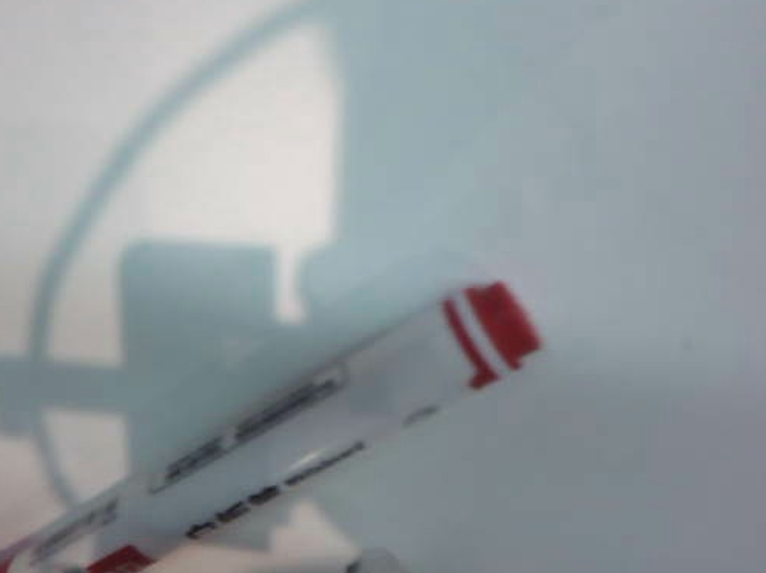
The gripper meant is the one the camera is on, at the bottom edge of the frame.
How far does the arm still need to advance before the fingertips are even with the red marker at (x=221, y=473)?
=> 27 mm
